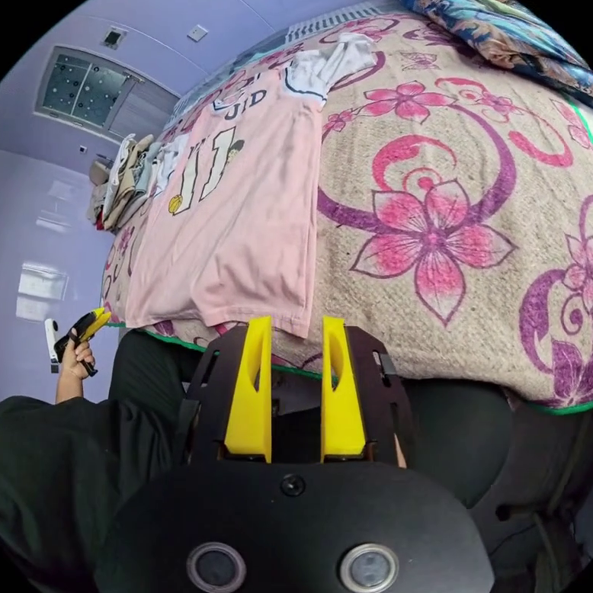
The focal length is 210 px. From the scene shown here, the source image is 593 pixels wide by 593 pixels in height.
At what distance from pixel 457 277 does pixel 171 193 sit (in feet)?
2.108

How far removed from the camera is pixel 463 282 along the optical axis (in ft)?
0.466

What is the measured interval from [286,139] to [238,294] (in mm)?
257

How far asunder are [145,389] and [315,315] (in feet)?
1.541

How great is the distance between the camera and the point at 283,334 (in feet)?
0.767

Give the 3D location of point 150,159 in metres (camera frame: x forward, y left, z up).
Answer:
(0.648, 0.574, 0.560)

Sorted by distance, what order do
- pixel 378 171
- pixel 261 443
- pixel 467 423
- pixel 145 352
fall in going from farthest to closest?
1. pixel 145 352
2. pixel 378 171
3. pixel 467 423
4. pixel 261 443

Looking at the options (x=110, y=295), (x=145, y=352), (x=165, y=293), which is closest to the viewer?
(x=165, y=293)

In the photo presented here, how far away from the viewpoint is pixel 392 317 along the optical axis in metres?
0.167

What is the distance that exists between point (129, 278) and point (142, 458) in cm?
51.7

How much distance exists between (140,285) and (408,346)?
0.579 meters

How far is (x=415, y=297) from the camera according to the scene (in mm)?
158

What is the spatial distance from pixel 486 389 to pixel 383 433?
140 millimetres

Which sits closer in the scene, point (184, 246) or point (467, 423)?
point (467, 423)

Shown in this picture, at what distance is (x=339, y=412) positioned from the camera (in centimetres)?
6.5

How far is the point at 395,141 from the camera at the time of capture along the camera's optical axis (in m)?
0.196

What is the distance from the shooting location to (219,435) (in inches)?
2.23

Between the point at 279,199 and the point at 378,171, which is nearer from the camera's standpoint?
the point at 378,171

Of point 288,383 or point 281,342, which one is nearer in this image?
point 281,342

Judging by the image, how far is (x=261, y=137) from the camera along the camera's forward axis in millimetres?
337

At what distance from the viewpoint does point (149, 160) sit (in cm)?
64.6

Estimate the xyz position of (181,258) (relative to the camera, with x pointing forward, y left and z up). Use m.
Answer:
(0.365, 0.212, 0.075)

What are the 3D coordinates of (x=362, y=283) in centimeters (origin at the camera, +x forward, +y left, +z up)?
(18.5, -5.8, 1.3)
